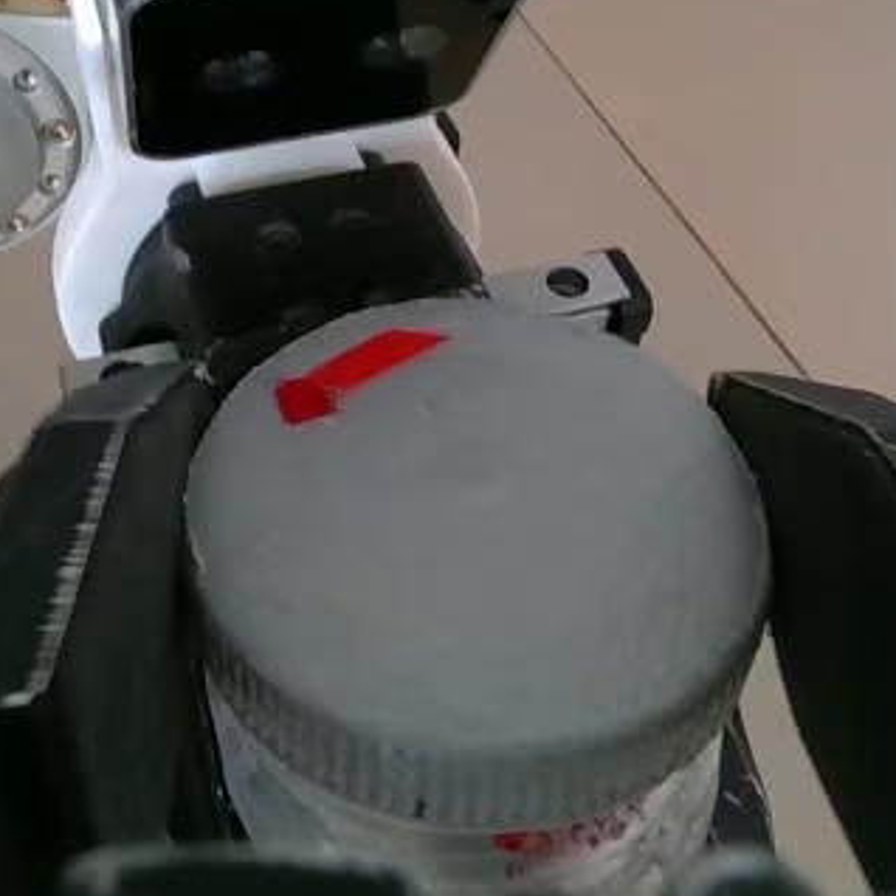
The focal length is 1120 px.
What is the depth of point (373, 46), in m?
0.122
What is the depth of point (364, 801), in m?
0.078
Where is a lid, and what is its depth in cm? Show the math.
Location: (483, 579)
Opposite edges: (205, 602), (763, 523)
Size in pixels = sqrt((763 - 205)^2 + (602 - 523)^2) = 564 px
Actual size: about 4.4 cm
Distance = focal length * actual size / size in pixels = 1120 * 4.4 / 564 = 8.7 cm
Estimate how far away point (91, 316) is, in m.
0.165
